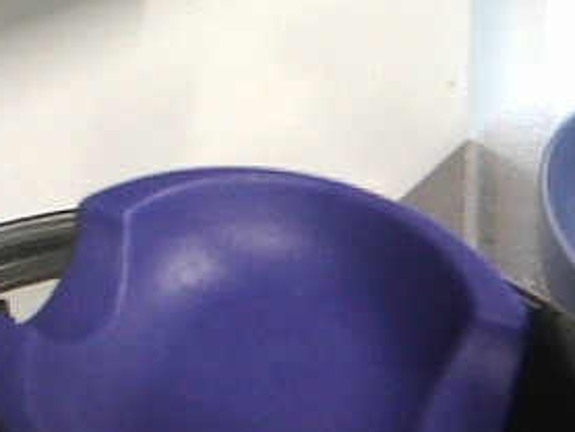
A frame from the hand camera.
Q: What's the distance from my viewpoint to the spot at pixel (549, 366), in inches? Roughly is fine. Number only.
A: 4
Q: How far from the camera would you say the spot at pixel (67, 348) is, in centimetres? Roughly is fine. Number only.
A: 11
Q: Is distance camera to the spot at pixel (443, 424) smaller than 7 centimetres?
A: no
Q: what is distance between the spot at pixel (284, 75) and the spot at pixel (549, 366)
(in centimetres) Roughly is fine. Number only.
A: 53
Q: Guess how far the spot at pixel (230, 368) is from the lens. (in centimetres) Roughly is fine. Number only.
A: 11
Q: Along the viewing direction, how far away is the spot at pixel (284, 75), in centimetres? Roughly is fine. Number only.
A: 62
